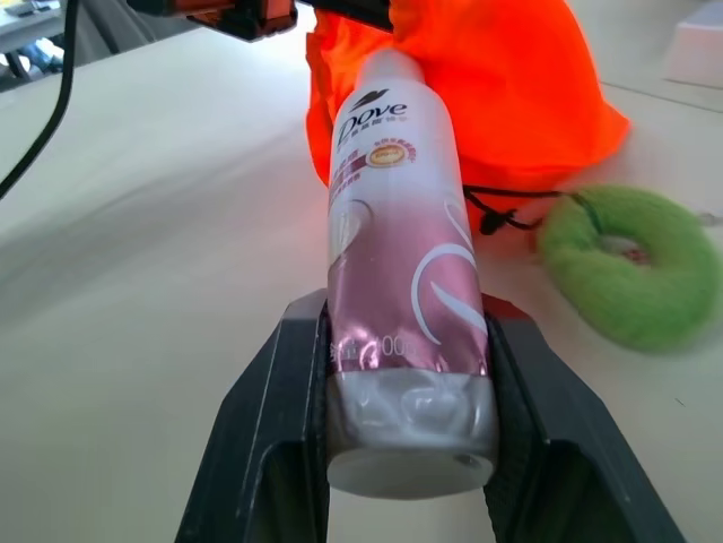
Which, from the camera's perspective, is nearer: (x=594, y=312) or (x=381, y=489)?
(x=381, y=489)

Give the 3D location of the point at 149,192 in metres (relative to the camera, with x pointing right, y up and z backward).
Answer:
(-0.127, 0.048, -0.271)

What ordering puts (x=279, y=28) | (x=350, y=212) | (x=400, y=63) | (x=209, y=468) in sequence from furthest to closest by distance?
1. (x=279, y=28)
2. (x=400, y=63)
3. (x=350, y=212)
4. (x=209, y=468)

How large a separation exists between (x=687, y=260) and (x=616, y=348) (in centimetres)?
4.5

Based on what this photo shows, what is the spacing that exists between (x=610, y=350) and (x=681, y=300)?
32mm

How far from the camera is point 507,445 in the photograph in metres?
0.06

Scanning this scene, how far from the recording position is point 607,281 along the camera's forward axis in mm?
157

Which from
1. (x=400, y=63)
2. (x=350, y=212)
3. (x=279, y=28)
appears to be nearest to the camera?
(x=350, y=212)

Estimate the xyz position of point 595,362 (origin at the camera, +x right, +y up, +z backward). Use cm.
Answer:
(7.8, -3.0, -14.4)

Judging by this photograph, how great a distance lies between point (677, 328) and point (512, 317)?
10.7 cm

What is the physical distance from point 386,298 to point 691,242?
0.487ft

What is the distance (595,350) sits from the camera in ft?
0.48

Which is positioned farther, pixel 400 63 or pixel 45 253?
pixel 45 253

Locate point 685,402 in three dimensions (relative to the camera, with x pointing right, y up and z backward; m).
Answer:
(0.098, -0.039, -0.131)

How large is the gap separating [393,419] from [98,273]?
20.9cm

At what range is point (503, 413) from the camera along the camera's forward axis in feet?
0.21

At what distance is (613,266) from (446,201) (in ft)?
0.33

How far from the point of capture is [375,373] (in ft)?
0.21

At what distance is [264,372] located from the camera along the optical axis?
0.07 m

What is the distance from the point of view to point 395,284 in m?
0.07

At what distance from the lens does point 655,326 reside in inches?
5.79

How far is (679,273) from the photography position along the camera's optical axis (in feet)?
0.51

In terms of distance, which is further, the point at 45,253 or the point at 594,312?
the point at 45,253
